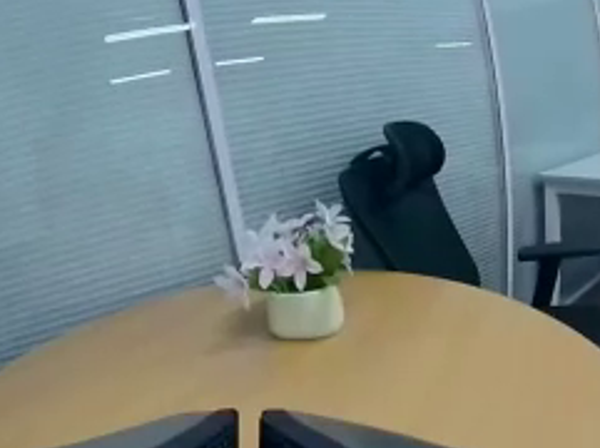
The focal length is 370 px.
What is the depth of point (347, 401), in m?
0.415
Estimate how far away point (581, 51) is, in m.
1.415
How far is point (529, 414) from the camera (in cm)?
31.8
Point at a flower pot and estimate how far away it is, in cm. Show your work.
Pixel: (300, 317)
Endpoints: (267, 319), (341, 310)
Size in pixels = √((341 − 267)² + (319 − 310)²) = 75 px
Actual size ≈ 11.7 cm
Depth = focal length × actual size ÷ size in pixels = 370 × 11.7 ÷ 75 = 57.7 cm
